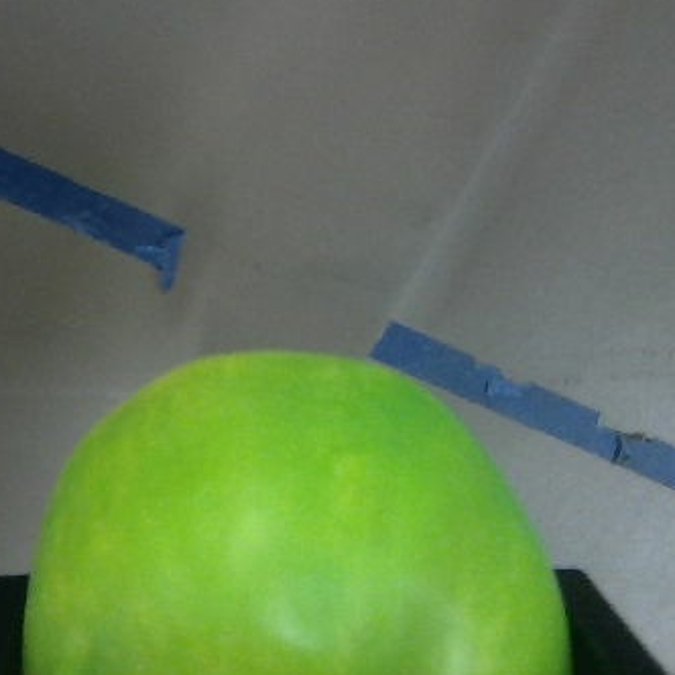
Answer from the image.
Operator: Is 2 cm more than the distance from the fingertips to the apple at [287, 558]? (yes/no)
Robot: No.
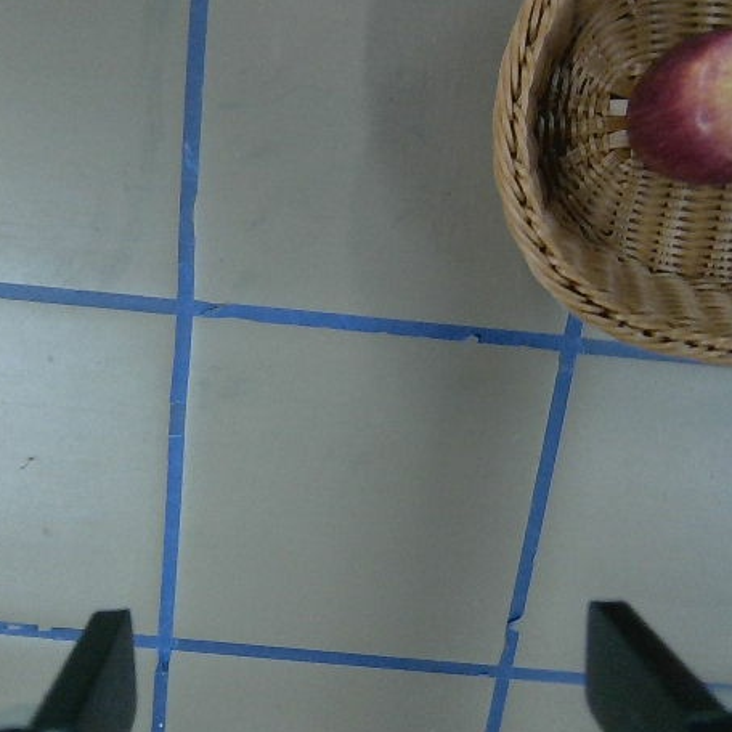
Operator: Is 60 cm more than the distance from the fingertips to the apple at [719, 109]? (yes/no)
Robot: Yes.
